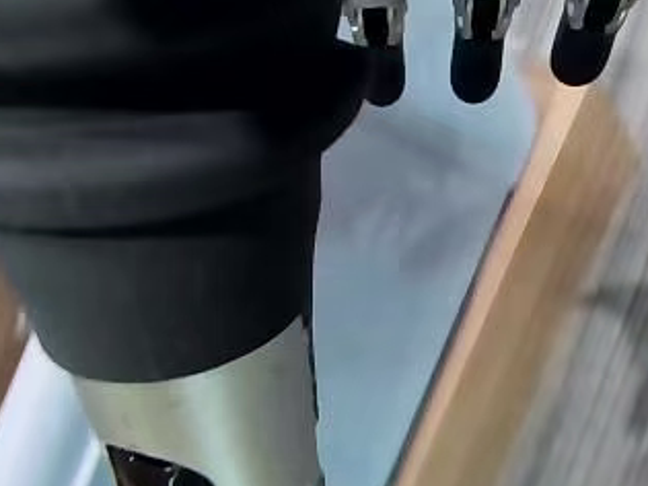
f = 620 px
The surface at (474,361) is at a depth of 49.8cm.
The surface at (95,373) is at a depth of 7.2cm.
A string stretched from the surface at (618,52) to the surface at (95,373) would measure 65.1cm.
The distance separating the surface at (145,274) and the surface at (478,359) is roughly 46.9cm.
